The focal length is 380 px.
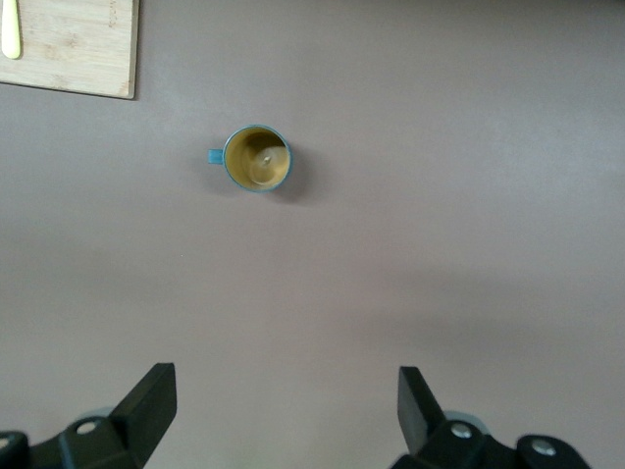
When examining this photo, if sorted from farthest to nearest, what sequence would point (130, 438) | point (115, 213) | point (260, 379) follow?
point (260, 379) > point (115, 213) > point (130, 438)

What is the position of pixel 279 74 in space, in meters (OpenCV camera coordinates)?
(-0.047, -0.226, 0.535)

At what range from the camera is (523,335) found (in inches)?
23.32

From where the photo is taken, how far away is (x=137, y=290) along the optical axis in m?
0.594

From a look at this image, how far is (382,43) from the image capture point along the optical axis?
526 millimetres

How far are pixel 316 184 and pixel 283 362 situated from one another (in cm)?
28.8

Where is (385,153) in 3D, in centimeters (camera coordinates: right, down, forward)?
(10.5, -11.7, 55.1)

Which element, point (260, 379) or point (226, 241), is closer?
point (226, 241)

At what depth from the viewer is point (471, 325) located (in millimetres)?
591

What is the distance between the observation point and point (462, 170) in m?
0.553

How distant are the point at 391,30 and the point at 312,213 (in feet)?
0.910

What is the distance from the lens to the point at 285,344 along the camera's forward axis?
604mm

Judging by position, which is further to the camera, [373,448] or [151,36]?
[373,448]

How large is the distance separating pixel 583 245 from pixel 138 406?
64.7 centimetres

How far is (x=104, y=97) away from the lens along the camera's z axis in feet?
1.789

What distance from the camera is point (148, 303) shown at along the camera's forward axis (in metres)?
0.597

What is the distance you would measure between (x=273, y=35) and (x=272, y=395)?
549 millimetres
